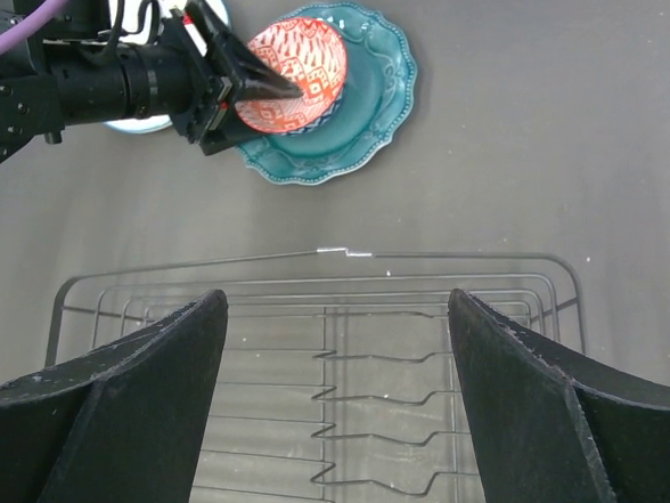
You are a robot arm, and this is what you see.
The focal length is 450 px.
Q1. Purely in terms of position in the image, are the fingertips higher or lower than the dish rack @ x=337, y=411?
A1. higher

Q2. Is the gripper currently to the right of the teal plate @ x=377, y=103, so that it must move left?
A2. no

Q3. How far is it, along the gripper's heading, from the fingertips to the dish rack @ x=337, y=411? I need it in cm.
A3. approx. 5.7 cm

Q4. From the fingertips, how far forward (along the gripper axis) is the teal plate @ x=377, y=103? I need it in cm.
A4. approx. 30.8 cm

